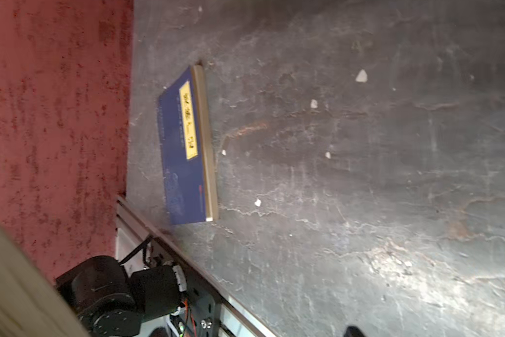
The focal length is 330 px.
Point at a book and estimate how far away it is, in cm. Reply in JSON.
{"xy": [188, 172], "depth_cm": 43.6}
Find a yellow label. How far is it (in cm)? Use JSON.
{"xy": [185, 88], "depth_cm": 43.5}
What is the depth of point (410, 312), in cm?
22.3
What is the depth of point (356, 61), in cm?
25.3
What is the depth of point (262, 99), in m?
0.335
